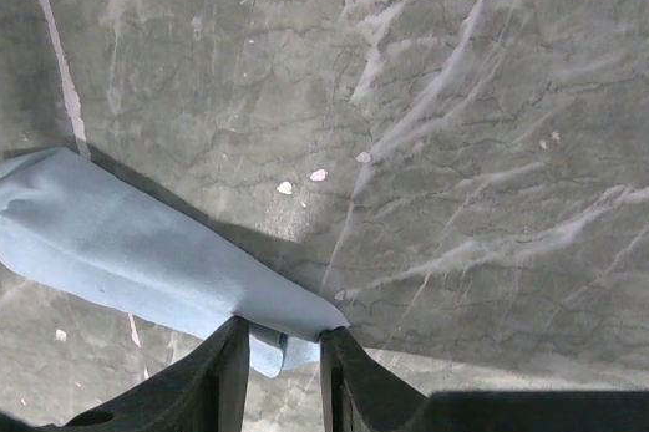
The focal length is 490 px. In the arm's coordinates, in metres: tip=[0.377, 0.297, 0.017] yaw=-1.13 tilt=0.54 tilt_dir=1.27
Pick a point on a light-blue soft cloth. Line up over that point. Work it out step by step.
Light-blue soft cloth: pixel (67, 227)
Going straight down, the gripper lands at: (293, 323)
Error right in the picture ≈ -0.076 m
Error up in the picture ≈ 0.022 m
Picture right, in the arm's axes = (cos(yaw), sin(yaw)) = (cos(-1.13), sin(-1.13)) = (0.427, -0.904)
Picture up, in the arm's axes = (-sin(yaw), cos(yaw)) = (0.904, 0.427)
Move = error right * picture right + error up * picture up = -0.076 * (0.427, -0.904) + 0.022 * (0.904, 0.427) = (-0.013, 0.078) m
Goal = tip + move = (0.377, 0.297) + (-0.013, 0.078) = (0.364, 0.375) m
Distance to move = sqrt((-0.013)^2 + 0.078^2) = 0.079 m
Lined up to begin with (within 0.02 m)? 0.079 >= 0.02, so no
